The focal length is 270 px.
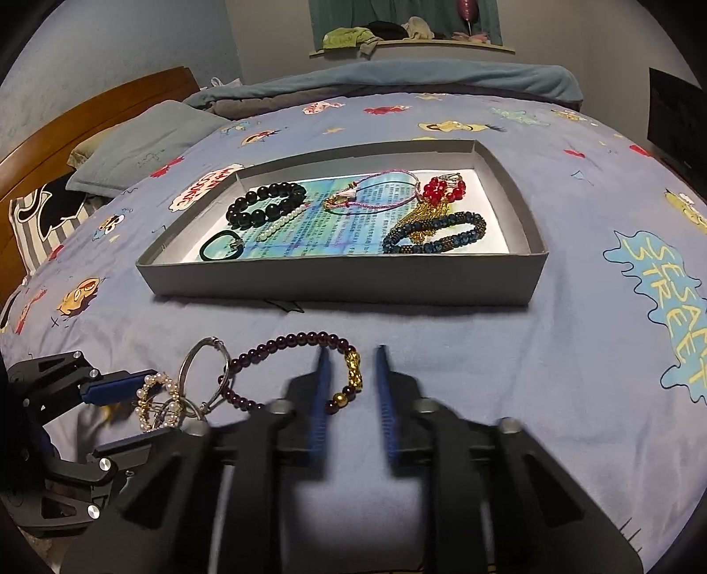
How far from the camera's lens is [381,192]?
0.24 m

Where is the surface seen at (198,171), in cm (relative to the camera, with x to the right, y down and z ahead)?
(-33.9, -26.1, 49.6)

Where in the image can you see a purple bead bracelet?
(287, 340)

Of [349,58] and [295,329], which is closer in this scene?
[295,329]

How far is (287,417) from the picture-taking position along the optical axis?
0.07m

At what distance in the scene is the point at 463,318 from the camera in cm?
12.9

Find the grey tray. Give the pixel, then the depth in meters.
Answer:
[335, 277], 0.139 meters

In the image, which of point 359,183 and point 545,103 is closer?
point 359,183

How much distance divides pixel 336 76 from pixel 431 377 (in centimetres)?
117.8

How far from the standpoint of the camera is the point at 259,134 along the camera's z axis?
25.46 inches

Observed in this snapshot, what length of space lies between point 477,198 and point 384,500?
225mm

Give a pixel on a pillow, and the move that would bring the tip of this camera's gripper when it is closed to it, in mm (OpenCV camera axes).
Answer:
(136,154), offset (-744, -505, 508)

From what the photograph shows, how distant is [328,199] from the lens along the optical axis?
246 millimetres

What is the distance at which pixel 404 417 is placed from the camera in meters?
0.08

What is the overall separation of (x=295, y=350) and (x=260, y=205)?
0.21 m

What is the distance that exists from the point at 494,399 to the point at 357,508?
0.07m

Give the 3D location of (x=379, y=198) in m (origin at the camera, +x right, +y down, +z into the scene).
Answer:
(0.026, -0.082, 0.235)

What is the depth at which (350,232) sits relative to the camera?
0.21 meters

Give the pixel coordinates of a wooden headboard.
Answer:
[89, 115]

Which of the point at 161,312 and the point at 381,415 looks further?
the point at 161,312

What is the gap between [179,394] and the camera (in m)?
0.12
